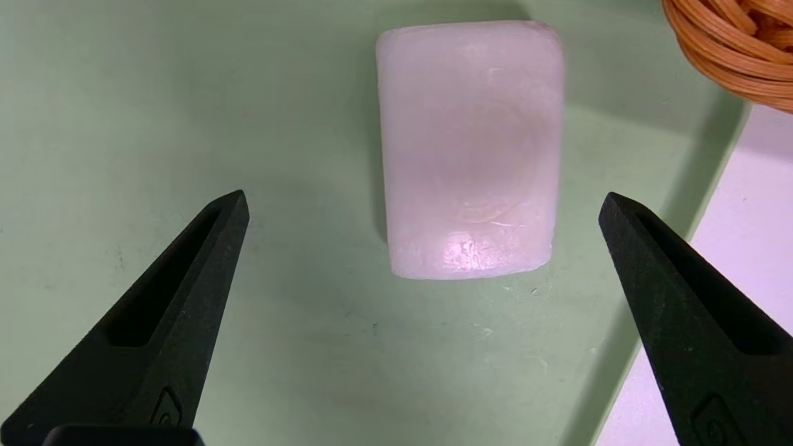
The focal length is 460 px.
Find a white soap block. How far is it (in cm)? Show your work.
Location: (469, 146)
Edges: (468, 23), (483, 278)
Apparent size = sqrt((483 - 468)**2 + (278 - 23)**2) = 255 px
Physical size ~ 8.5 cm
Depth = focal length * physical size / apparent size = 460 * 8.5 / 255 = 15.3 cm
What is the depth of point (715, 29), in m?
0.090
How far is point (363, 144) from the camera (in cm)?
17.8
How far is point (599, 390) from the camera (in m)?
0.211
